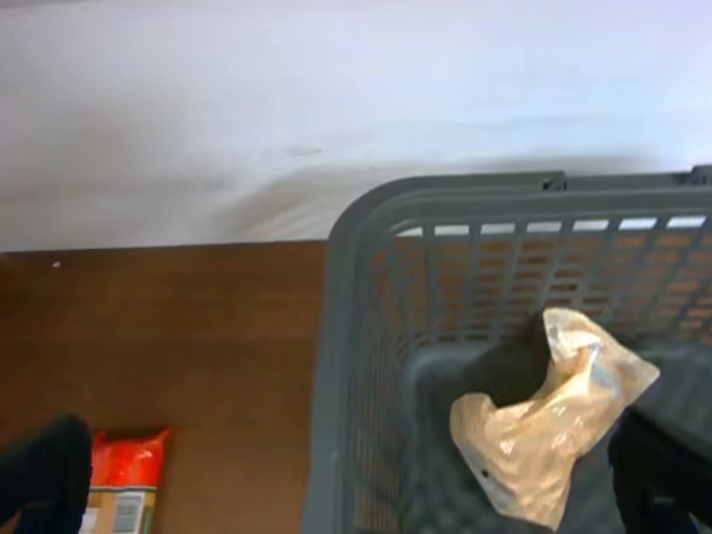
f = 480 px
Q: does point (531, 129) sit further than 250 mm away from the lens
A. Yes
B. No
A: A
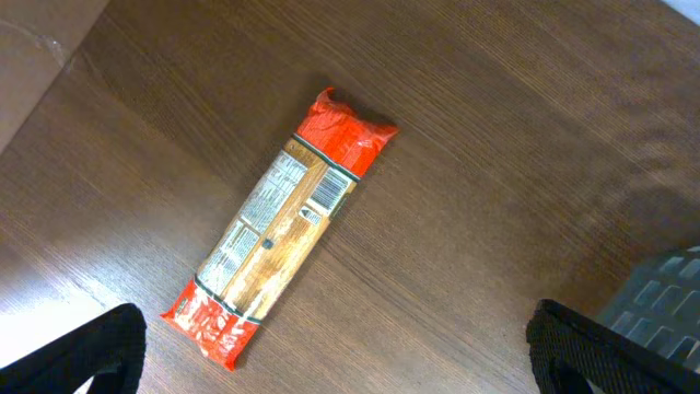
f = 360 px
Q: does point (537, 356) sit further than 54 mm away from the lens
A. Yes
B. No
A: A
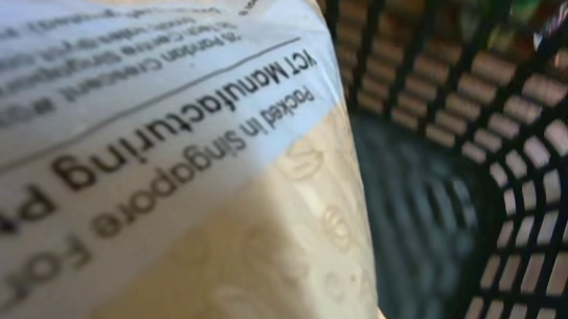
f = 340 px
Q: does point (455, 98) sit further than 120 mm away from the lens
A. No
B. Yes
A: B
